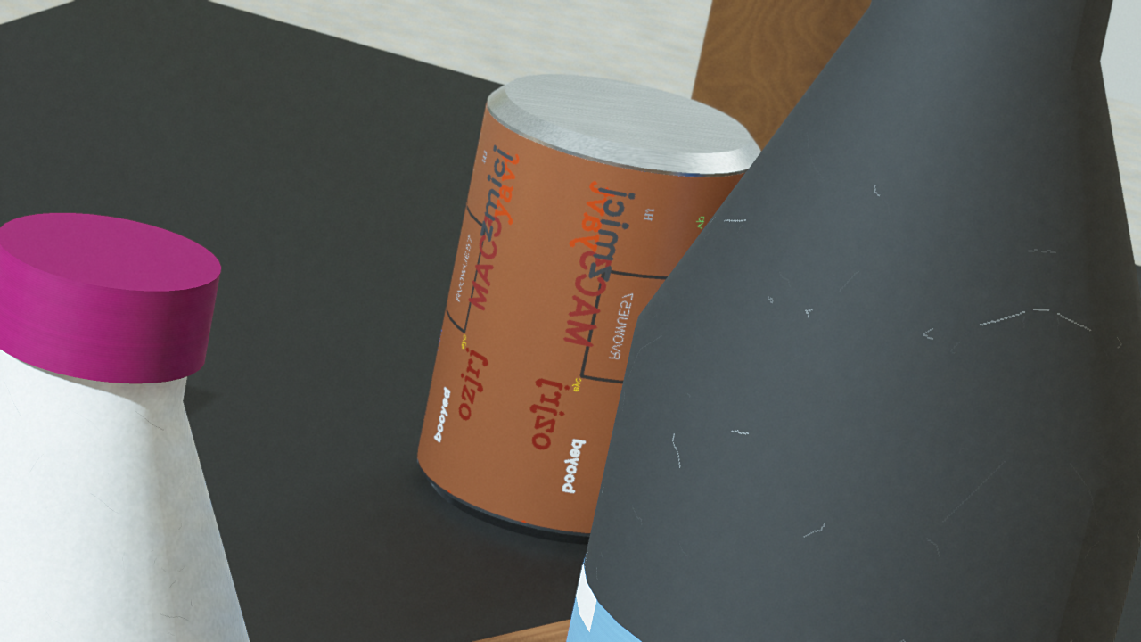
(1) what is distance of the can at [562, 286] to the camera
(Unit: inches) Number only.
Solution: 34.4
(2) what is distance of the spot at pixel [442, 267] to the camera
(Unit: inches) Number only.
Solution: 43.5
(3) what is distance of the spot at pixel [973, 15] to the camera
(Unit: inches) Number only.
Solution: 17.5
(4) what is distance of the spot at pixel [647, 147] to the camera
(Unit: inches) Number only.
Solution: 34.2
